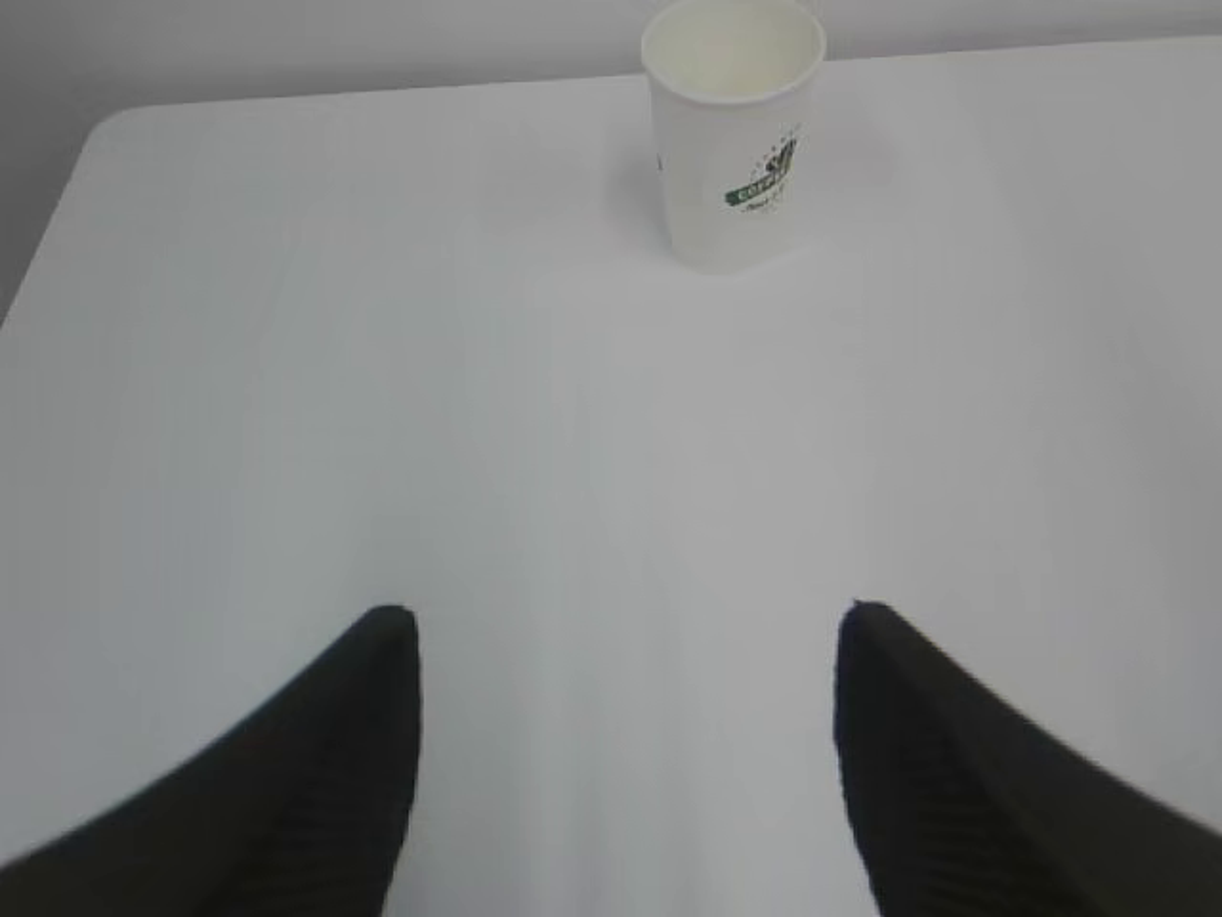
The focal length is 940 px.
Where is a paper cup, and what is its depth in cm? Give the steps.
Position in the image: (736, 130)
Endpoints: (653, 136), (802, 136)
Size in the image = 802 − 653 = 149 px
Physical size ≈ 7.2 cm
Distance = focal length × physical size / size in the image = 940 × 7.2 / 149 = 45.4 cm
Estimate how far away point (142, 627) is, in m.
0.402
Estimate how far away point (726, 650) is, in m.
0.383
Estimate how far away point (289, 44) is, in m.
0.629
